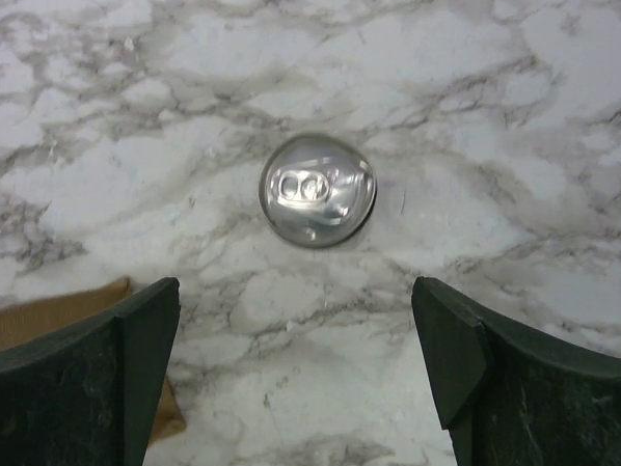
Is it the spot at column 62, row 316 or the spot at column 561, row 234 that's closer to the camera?
spot at column 62, row 316

The spot at column 579, row 229 — depth (m)? Number only.
0.313

For the log: distance between the spot at column 316, row 268 and the spot at column 485, row 345 (m)? Number only.
0.248

What's the difference between how far the spot at column 316, row 268 is and how far the spot at column 485, row 345 is from the camera (m)? Number only.
0.246

What's the camera's distance to the spot at column 143, row 327 (m)? Number only.
0.115

